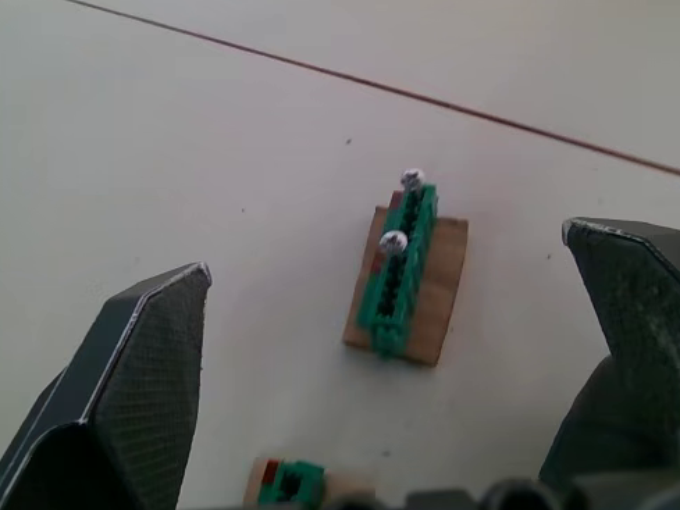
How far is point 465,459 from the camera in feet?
0.399

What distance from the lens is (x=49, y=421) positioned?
0.059 m

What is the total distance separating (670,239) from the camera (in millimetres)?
76

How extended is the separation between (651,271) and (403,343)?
65mm

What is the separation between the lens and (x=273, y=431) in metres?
0.126

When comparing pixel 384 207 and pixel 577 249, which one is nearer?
pixel 577 249

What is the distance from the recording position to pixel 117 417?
6.4 cm

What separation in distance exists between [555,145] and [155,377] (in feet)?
0.454

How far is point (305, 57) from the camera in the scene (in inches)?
7.91

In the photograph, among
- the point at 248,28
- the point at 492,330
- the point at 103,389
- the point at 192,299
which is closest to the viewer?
the point at 103,389

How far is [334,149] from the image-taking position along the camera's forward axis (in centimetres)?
17.4

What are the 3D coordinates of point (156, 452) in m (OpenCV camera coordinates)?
(-0.024, 0.026, 0.072)

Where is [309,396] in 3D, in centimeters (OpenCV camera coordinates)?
(-0.7, 3.4, 13.1)

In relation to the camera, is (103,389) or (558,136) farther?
(558,136)

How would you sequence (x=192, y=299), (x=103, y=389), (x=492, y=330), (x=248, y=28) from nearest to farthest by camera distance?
(x=103, y=389)
(x=192, y=299)
(x=492, y=330)
(x=248, y=28)

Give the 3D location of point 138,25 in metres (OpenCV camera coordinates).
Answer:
(-0.085, -0.096, 0.222)

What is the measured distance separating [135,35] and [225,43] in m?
0.040

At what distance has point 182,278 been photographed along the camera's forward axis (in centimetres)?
9.2

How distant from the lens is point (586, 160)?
16.1cm

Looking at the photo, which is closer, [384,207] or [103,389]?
[103,389]

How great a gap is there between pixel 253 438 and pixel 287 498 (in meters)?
0.017

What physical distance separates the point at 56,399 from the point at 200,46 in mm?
180

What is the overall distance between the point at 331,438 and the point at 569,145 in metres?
0.111
